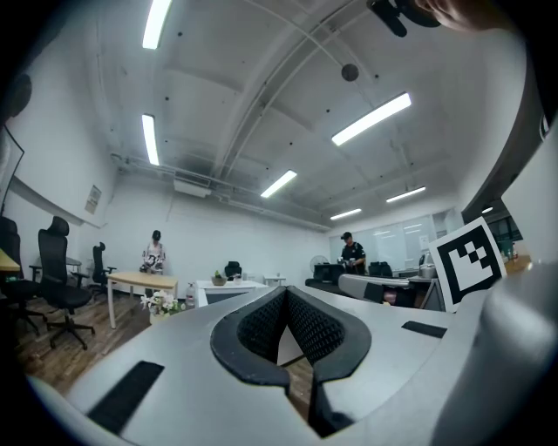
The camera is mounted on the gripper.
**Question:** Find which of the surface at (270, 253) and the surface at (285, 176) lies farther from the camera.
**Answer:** The surface at (270, 253), by depth.

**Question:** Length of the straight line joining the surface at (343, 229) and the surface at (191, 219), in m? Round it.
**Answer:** I'd say 6.1 m.

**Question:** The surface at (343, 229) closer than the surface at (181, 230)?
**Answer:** no

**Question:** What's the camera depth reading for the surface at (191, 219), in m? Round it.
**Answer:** 3.3 m, roughly.

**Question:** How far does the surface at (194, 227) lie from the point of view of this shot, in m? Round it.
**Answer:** I'd estimate 3.3 m.

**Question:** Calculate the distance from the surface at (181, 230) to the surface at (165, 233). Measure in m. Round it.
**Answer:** That's roughly 0.5 m.

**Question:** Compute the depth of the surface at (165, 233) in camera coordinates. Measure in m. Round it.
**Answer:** That's 2.8 m.

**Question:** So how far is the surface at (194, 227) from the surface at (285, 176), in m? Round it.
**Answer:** They're about 2.9 m apart.

